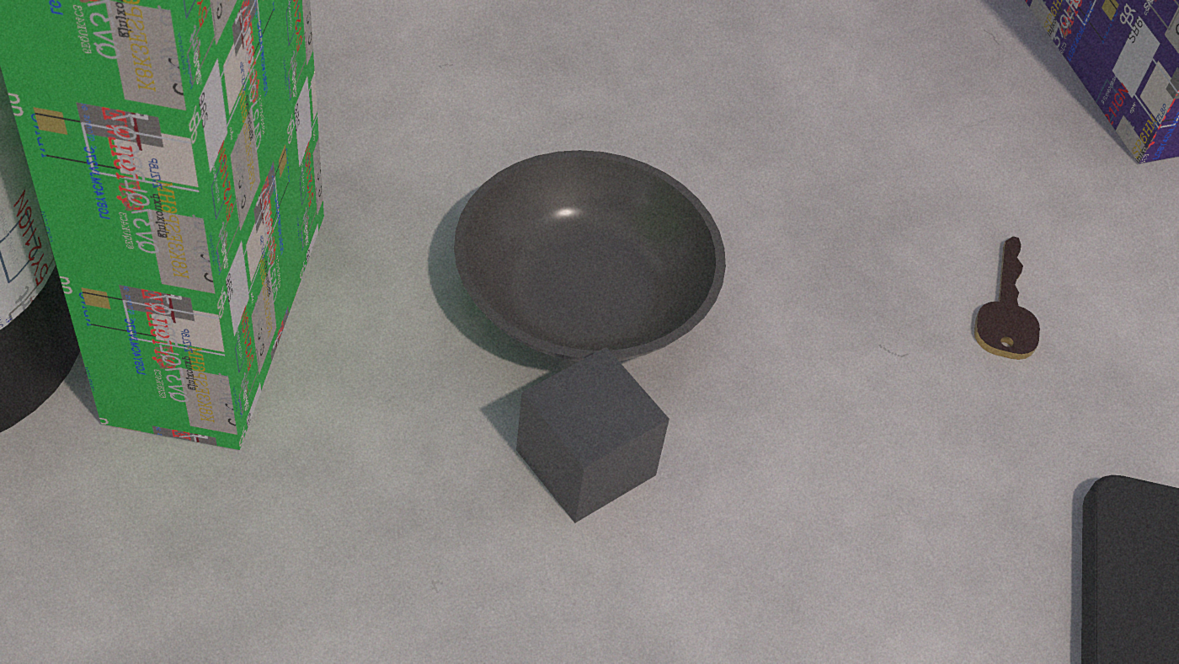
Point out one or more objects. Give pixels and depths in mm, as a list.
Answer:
- key [1008,313]: 493 mm
- bowl [589,254]: 491 mm

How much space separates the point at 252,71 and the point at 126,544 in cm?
13.4

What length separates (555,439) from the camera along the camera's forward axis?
420mm

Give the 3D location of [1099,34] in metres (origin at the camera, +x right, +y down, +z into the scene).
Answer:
(0.182, -0.106, 0.552)

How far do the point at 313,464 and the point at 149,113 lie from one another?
0.14 metres

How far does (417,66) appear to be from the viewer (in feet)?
1.77

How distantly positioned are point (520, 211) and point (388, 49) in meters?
0.10

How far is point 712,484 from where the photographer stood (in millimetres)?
448

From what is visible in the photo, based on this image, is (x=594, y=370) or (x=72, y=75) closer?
(x=72, y=75)

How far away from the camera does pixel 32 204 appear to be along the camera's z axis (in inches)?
15.75

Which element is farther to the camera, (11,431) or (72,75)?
(11,431)

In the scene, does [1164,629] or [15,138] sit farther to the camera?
[1164,629]

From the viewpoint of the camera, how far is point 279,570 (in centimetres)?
41.8

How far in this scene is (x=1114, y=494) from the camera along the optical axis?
44.9 cm

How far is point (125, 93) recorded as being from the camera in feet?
1.09

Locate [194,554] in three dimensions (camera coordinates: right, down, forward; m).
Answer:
(-0.107, 0.060, 0.419)

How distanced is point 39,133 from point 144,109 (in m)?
0.03

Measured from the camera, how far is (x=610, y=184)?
0.50 metres
